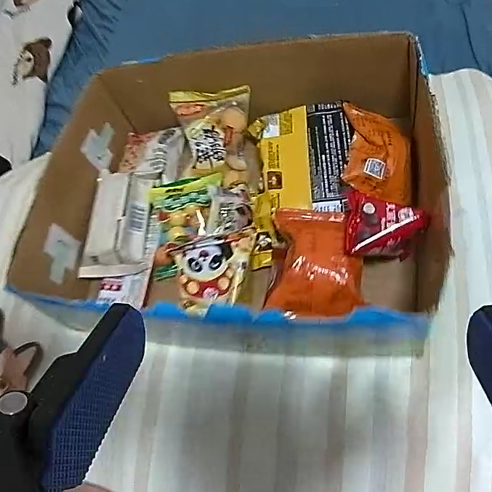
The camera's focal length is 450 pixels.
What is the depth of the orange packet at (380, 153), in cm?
40.6
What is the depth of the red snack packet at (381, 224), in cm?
34.6
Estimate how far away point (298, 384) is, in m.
0.337
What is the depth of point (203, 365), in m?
0.358
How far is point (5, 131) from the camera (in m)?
0.968
